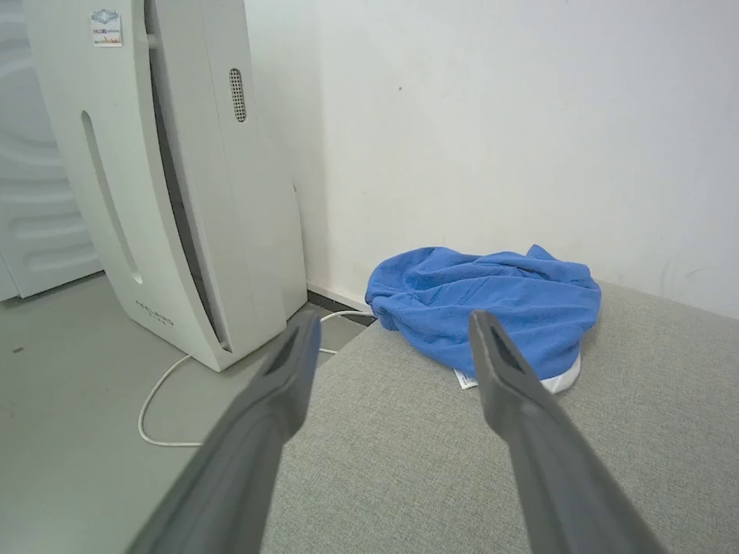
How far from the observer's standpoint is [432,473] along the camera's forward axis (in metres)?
0.252

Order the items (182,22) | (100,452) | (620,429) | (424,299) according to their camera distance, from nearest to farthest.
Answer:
(620,429)
(424,299)
(182,22)
(100,452)

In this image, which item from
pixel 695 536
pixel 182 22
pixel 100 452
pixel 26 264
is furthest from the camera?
pixel 26 264

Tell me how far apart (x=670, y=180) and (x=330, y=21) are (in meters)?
0.699

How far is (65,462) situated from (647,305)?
991mm

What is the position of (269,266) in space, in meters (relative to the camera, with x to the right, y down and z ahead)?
(-0.236, -0.024, 0.928)

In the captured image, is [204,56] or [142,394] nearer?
[204,56]

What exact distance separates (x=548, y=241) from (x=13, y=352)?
1297 millimetres

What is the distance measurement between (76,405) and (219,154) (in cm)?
62.3

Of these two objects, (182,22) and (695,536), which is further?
(182,22)

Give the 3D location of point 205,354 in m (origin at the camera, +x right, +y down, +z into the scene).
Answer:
(-0.370, 0.177, 0.893)

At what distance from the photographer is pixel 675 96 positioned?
0.487m

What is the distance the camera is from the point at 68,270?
4.209 feet

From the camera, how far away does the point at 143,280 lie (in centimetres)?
88.7

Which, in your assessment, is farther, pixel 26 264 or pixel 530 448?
pixel 26 264

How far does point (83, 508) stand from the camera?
2.092 feet

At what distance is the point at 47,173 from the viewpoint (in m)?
1.160

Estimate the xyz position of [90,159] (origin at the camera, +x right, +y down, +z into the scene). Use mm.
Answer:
(-544, -230, 790)

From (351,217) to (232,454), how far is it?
36.06 inches

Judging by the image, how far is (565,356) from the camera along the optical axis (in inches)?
11.94

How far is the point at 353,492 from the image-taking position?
0.825 feet

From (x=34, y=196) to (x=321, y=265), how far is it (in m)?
0.849

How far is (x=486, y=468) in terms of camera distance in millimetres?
249
